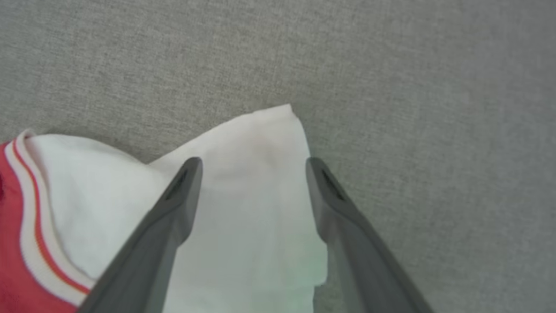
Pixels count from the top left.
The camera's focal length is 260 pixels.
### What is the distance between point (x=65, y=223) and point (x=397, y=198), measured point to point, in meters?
0.151 m

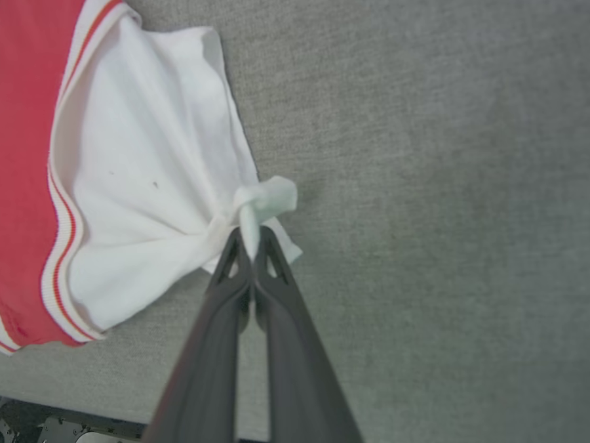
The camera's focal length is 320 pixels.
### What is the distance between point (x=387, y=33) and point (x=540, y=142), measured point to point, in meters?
0.064 m

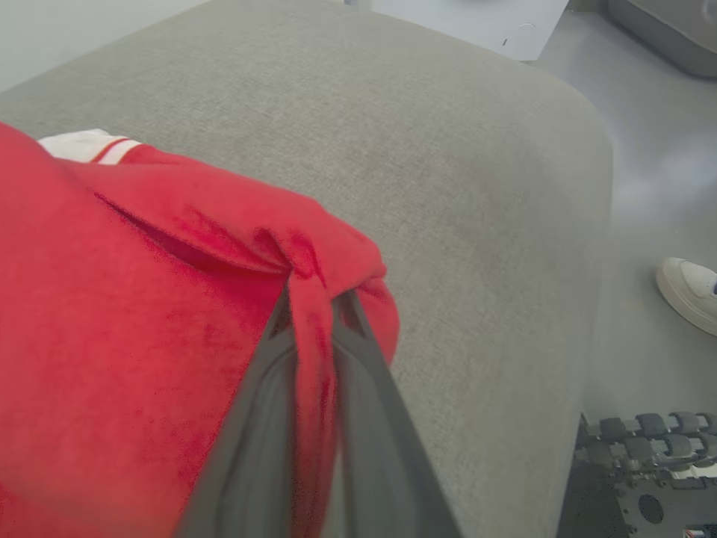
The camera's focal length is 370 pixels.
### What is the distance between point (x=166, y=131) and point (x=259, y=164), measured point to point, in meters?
0.079 m

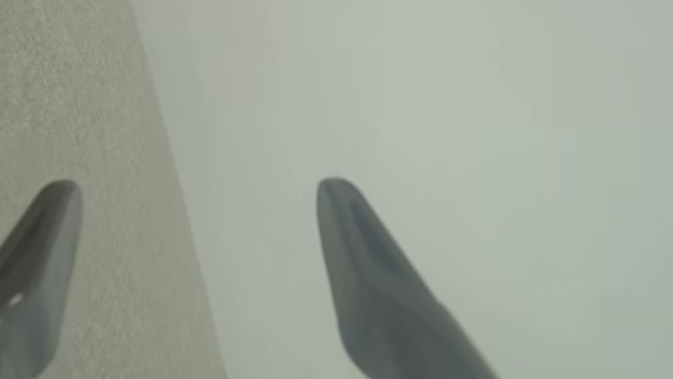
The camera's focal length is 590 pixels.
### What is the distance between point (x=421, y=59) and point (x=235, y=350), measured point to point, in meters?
0.458 m

